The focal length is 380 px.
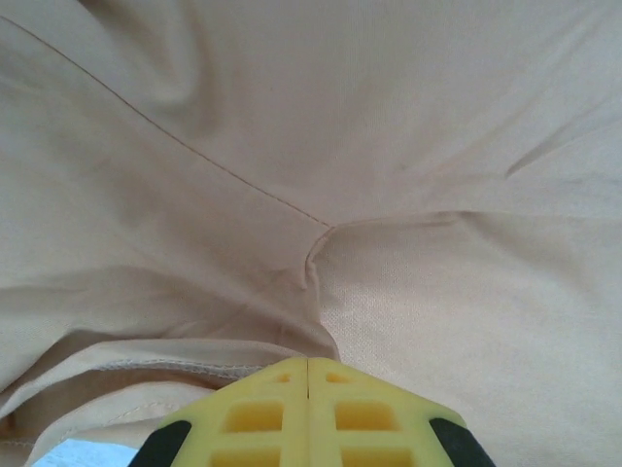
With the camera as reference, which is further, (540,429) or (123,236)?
(540,429)

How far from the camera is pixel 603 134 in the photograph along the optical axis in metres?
0.12

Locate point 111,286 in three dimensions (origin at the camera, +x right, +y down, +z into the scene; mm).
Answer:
(-62, 16, 121)

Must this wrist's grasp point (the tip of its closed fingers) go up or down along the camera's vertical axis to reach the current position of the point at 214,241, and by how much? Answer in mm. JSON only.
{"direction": "up", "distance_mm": 33}

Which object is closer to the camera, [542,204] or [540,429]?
[542,204]

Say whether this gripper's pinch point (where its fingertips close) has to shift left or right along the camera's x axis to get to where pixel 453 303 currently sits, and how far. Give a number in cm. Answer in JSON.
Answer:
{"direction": "right", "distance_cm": 5.1}

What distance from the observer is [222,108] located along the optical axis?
0.12 meters

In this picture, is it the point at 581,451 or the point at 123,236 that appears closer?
the point at 123,236

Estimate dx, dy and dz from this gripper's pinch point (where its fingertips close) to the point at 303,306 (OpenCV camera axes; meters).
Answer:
(-0.001, -0.012, 0.032)

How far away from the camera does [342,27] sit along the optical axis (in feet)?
0.36

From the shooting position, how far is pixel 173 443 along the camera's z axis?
5.7cm

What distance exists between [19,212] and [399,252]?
0.399 feet

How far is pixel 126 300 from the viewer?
12.0 centimetres

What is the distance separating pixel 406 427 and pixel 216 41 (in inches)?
4.36

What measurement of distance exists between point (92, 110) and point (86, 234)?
0.04 metres

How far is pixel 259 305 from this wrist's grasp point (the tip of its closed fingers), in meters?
0.04

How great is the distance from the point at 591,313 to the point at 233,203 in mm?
128

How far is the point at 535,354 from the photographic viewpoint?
0.448 ft

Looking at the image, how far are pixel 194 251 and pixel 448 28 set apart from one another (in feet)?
0.33

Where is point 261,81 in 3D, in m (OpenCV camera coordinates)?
(-0.013, -0.046, 0.115)

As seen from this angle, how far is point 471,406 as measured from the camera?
14.5 centimetres

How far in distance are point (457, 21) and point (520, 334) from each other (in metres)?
0.10

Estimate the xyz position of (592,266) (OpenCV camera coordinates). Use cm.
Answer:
(9.7, 1.1, 12.7)

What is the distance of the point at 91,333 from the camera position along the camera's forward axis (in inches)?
4.68

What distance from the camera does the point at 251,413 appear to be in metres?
0.07
